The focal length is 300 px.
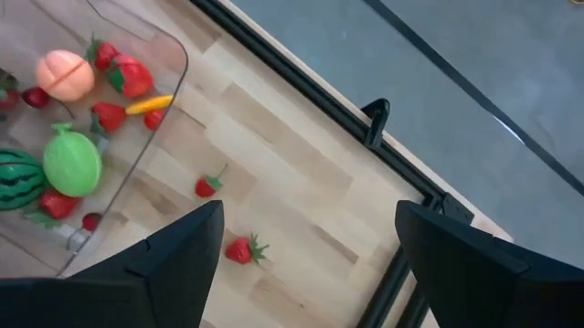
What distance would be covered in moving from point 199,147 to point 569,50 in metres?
2.679

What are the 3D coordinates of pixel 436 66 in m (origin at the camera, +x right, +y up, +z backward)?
(0.801, 0.543, -1.646)

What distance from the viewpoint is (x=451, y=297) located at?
0.079 m

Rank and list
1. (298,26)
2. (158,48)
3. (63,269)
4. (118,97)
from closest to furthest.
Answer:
(63,269), (118,97), (158,48), (298,26)

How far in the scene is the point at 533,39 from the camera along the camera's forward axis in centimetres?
192.3

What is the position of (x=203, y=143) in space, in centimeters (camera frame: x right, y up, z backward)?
(-11.6, 2.6, -38.8)

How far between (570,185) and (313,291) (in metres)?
2.174

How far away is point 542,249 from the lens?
165.6 cm

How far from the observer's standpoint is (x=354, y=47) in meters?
1.505

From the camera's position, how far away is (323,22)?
147.4 cm

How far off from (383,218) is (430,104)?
1350 millimetres

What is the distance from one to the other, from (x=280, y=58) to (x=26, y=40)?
307 millimetres

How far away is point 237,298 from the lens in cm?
37.2

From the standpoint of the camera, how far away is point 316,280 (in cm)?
40.4

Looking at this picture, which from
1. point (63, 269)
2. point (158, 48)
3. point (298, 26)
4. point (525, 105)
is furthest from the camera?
point (525, 105)

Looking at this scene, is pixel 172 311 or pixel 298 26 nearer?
pixel 172 311

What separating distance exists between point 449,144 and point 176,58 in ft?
5.058

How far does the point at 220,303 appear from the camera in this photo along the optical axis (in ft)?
1.198

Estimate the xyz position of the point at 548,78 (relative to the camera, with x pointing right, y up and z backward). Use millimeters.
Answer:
(1654, 553, -1906)

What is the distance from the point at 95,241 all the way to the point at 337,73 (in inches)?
51.47

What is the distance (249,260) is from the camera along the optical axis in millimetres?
359

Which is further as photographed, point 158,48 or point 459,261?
point 158,48
